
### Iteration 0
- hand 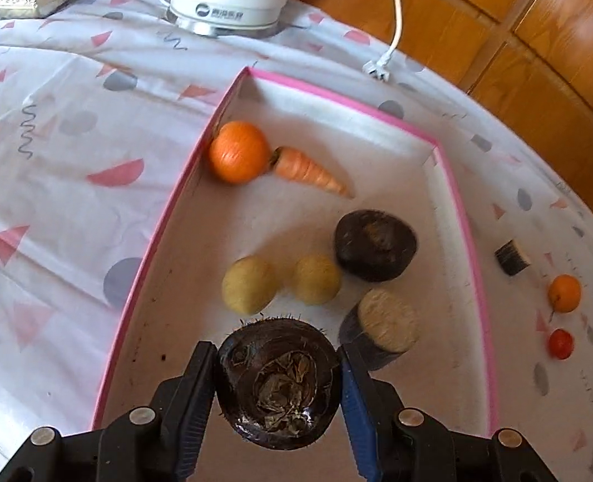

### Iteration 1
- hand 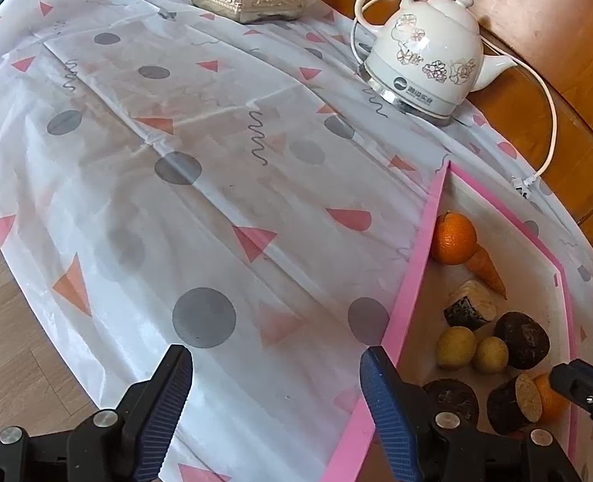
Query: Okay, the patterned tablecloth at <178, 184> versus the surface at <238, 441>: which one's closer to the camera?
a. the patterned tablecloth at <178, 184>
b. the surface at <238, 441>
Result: b. the surface at <238, 441>
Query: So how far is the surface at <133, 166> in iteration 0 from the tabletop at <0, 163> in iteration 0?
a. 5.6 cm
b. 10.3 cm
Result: b. 10.3 cm
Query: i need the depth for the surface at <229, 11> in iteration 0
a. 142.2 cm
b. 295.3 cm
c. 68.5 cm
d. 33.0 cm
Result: d. 33.0 cm
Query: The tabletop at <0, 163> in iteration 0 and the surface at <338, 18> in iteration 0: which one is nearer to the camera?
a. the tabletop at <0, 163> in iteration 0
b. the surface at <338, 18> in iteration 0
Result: a. the tabletop at <0, 163> in iteration 0
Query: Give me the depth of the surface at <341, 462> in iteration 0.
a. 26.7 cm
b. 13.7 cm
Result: b. 13.7 cm
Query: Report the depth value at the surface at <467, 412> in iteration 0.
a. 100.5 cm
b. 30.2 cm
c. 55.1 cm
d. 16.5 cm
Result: d. 16.5 cm
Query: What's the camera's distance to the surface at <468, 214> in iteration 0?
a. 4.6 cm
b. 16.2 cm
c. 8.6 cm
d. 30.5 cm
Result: d. 30.5 cm
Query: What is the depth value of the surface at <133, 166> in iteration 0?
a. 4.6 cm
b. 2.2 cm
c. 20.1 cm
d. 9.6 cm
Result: c. 20.1 cm
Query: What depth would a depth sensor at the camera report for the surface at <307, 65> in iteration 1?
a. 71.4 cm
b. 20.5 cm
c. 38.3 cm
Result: c. 38.3 cm
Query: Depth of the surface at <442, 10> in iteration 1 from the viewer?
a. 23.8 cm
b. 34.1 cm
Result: b. 34.1 cm
